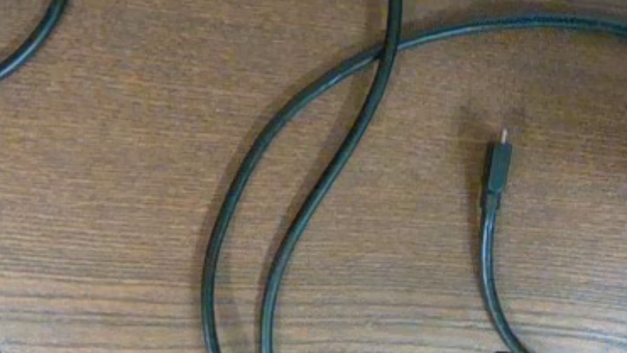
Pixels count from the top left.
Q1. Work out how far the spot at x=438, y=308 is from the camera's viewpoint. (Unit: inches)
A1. 9.5 inches

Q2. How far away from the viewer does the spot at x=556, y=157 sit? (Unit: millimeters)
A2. 245 millimeters

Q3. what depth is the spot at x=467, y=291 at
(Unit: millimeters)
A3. 242 millimeters

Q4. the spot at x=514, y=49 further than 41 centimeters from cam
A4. No

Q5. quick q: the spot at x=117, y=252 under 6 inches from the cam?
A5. No

